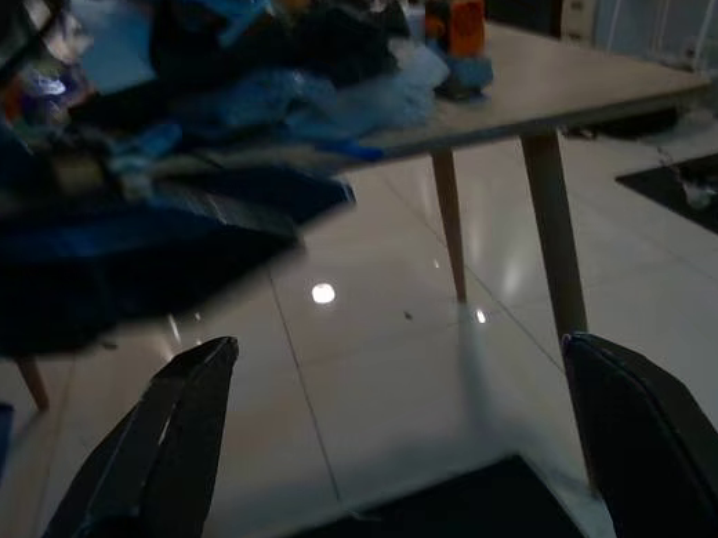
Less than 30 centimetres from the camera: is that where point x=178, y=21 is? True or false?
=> false
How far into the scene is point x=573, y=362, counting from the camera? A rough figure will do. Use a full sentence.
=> The estimated depth of point x=573, y=362 from the camera is 11 centimetres.
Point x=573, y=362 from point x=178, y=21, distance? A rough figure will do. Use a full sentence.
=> A string stretched from point x=573, y=362 to point x=178, y=21 would measure 67 centimetres.
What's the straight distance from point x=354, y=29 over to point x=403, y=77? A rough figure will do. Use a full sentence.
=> Point x=403, y=77 lies at a distance from point x=354, y=29 of about 8 centimetres.
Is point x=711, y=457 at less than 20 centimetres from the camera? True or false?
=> true
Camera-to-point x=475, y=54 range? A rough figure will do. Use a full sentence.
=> Point x=475, y=54 sits 86 centimetres from the camera.
